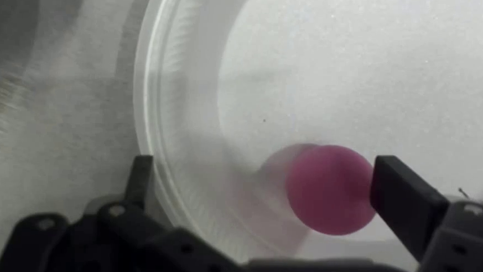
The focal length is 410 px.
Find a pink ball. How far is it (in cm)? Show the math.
Pixel: (330, 191)
Endpoints: (327, 145), (331, 234)
Size in pixels = √((331 - 327)² + (234 - 145)²) = 89 px
Physical size ≈ 4.0 cm
Depth = focal length × physical size / size in pixels = 410 × 4.0 / 89 = 18.4 cm
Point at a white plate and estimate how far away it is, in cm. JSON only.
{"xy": [380, 55], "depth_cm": 19.4}
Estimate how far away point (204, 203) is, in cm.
19.8
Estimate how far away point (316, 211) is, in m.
0.185
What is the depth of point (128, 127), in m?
0.205
